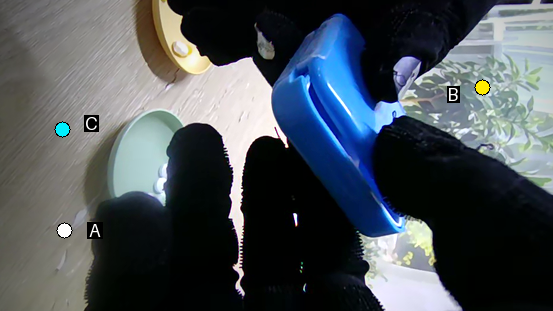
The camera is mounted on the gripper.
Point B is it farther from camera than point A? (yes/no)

Yes.

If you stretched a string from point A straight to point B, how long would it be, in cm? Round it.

Approximately 79 cm.

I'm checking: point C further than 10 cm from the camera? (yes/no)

Yes.

